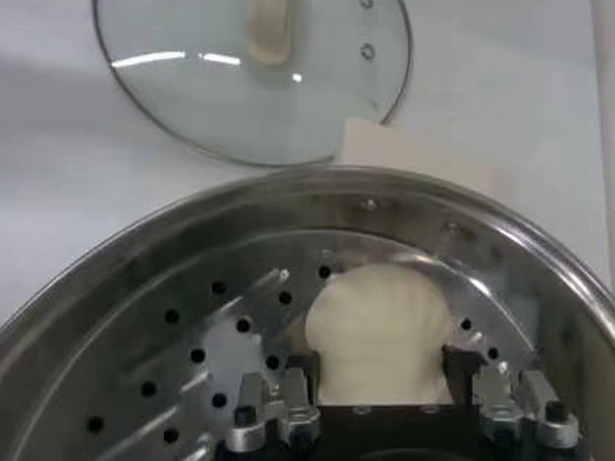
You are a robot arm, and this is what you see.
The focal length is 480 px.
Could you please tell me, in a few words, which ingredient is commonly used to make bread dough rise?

Yeast

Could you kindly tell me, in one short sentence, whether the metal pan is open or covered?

The metal pan is open.

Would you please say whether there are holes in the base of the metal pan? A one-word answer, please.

Yes

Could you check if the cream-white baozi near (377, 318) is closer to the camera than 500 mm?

Yes

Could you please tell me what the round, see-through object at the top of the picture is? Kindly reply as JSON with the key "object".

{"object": "glass lid"}

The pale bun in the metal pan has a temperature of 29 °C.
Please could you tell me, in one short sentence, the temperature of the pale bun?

The pale bun is at 29 °C.

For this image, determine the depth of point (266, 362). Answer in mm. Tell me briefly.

Measured from the camera, point (266, 362) is 237 mm away.

